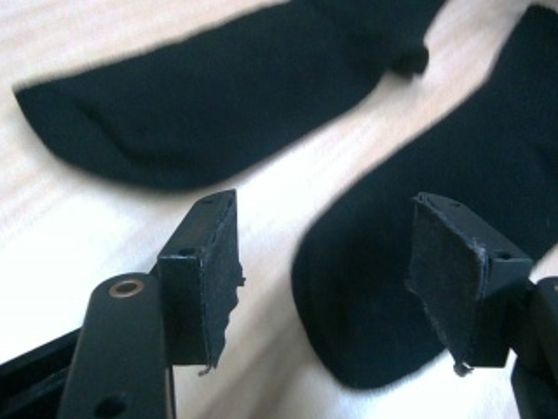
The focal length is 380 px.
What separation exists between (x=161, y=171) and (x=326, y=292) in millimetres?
79

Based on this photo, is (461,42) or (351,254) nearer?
(351,254)

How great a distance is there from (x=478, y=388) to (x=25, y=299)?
155 millimetres

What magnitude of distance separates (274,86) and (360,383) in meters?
0.132

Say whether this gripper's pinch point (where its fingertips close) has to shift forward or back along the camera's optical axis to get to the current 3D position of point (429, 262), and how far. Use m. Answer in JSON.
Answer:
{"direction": "back", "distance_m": 0.020}

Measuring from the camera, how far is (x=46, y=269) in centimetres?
12.9

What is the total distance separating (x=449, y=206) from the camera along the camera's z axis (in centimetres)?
9.4

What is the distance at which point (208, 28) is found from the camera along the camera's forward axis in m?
0.196

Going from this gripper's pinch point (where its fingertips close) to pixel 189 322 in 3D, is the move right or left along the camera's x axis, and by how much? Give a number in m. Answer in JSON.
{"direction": "left", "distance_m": 0.031}

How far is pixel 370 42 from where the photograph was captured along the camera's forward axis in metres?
0.203

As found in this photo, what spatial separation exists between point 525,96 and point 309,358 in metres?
0.183

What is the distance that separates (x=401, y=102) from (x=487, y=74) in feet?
0.211

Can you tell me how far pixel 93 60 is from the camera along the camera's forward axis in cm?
17.6

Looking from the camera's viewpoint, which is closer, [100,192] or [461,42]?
[100,192]

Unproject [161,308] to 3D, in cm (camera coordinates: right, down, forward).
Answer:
(-2.0, 1.7, 6.6)

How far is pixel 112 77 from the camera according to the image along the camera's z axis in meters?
0.169

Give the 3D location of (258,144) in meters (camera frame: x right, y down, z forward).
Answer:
(-0.009, -0.028, 0.164)

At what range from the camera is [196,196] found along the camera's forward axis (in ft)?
0.493

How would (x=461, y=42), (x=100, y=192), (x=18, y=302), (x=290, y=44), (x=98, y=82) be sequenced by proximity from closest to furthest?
(x=18, y=302) → (x=100, y=192) → (x=98, y=82) → (x=290, y=44) → (x=461, y=42)

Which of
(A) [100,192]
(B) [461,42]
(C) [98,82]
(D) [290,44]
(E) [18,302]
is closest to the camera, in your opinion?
(E) [18,302]

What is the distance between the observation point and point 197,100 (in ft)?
0.550

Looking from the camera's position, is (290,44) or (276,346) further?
(290,44)

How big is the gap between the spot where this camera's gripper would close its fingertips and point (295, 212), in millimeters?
41

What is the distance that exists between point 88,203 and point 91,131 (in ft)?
0.098

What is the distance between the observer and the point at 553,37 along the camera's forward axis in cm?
22.7

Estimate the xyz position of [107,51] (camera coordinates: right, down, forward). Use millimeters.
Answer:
(-81, -74, 180)

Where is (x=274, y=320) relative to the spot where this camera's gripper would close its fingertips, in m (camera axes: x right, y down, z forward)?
(-0.015, 0.031, 0.018)
